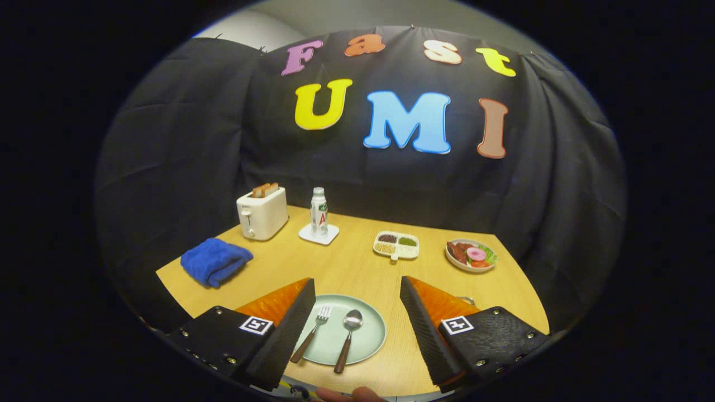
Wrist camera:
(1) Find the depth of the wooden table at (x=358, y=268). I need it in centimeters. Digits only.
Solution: 49.5
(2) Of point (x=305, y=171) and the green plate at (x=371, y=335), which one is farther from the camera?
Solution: point (x=305, y=171)
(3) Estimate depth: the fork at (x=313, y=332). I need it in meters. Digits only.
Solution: 0.257
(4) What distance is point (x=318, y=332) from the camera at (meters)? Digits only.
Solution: 0.262
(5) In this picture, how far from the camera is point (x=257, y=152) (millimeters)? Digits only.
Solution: 878
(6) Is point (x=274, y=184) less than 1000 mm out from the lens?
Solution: yes
